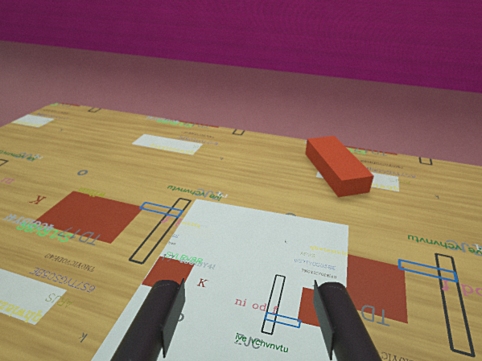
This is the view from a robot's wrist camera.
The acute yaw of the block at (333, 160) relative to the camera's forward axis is 12 degrees.
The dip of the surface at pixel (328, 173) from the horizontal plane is 89 degrees.
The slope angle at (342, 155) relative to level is 0 degrees.
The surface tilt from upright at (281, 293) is 90 degrees.
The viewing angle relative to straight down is 55 degrees.
